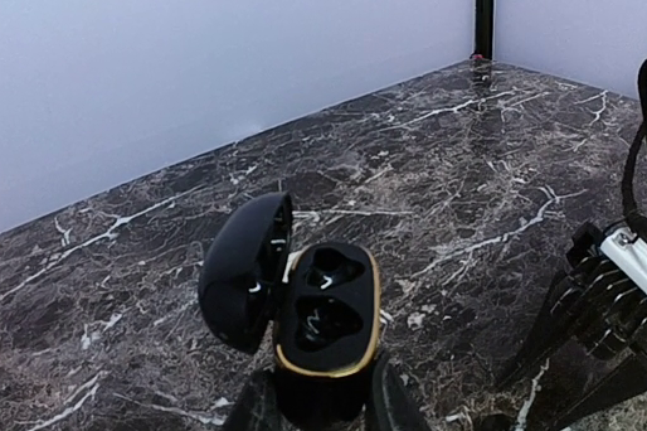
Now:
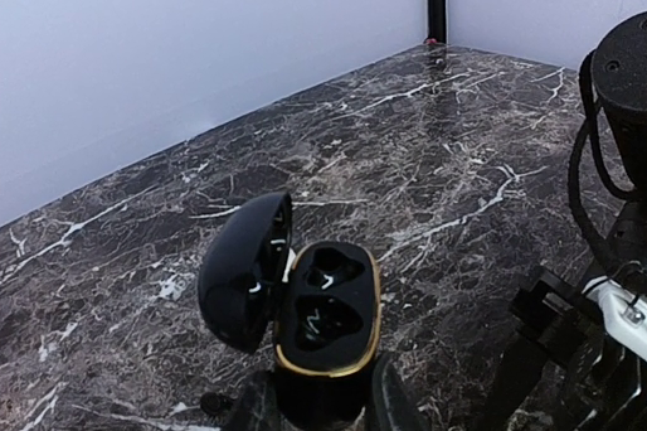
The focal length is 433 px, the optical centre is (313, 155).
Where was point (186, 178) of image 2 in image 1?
[235, 179]
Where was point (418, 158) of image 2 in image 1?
[463, 174]
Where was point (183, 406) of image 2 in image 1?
[224, 401]
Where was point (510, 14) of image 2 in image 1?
[556, 34]
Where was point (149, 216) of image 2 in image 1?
[196, 214]
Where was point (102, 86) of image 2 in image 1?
[155, 84]
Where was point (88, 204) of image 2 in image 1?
[135, 199]
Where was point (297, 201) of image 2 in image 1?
[344, 209]
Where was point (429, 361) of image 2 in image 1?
[465, 372]
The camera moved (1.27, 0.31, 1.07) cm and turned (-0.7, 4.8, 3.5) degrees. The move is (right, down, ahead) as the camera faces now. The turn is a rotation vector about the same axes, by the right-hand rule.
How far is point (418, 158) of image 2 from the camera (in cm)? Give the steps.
In image 1: (463, 174)
Lens distortion: too large to triangulate
Estimated depth ≈ 45.2 cm
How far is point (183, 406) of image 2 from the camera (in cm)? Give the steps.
In image 1: (224, 401)
Lens distortion: too large to triangulate
Estimated depth ≈ 22.4 cm
